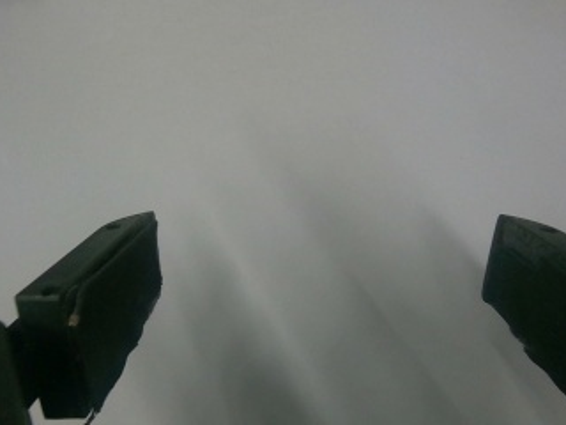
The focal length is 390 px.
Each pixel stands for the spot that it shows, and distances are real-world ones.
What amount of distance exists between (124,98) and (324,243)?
11.5cm

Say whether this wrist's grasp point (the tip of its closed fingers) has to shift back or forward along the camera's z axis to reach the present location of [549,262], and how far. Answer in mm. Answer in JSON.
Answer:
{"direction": "back", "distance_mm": 40}

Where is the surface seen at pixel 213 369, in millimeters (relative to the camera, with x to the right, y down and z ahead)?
(-22, 50, 121)

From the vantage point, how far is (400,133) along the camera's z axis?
0.168m

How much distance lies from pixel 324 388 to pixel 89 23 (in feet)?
0.697

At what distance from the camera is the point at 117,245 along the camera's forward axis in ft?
0.247

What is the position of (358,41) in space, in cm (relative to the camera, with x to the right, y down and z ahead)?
(3.9, -8.8, 19.7)

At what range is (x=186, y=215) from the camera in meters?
0.148

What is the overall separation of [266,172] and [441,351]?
9.1 cm

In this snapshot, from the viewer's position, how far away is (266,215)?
148mm

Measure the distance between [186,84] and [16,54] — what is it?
92 mm

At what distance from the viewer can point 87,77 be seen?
185mm

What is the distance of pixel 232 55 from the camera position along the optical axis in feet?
0.630

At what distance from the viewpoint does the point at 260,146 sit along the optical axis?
16.4 centimetres

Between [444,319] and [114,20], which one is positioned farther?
[114,20]

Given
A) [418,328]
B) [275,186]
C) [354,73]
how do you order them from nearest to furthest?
[418,328] → [275,186] → [354,73]

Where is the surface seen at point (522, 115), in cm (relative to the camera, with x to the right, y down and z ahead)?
(10.8, -4.4, 17.3)

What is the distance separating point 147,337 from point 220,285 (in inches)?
1.13

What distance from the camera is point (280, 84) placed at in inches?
7.18

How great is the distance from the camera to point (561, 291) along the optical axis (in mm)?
70

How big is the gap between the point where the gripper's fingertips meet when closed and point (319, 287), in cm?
3.0

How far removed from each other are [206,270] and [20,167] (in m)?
0.094

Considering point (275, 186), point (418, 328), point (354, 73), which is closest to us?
point (418, 328)

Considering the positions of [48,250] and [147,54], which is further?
[147,54]

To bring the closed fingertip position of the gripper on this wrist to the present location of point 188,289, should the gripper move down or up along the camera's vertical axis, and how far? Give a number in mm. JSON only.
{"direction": "down", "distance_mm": 20}

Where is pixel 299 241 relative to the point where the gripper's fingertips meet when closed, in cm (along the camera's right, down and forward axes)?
(-0.2, 0.4, 3.1)

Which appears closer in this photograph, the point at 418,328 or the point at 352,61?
the point at 418,328
